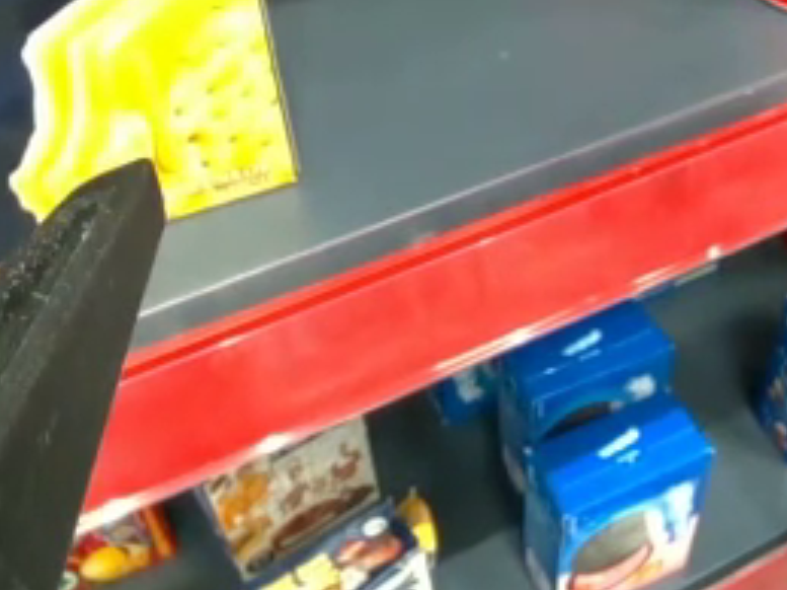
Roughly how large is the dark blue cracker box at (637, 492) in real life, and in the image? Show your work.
Actual size ≈ 11.5 cm
Opposite edges: (527, 544), (709, 460)
Apparent size = √((709 − 527)² + (544 − 460)²) = 200 px
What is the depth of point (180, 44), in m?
0.24
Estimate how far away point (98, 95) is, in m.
0.24
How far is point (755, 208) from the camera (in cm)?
32.5
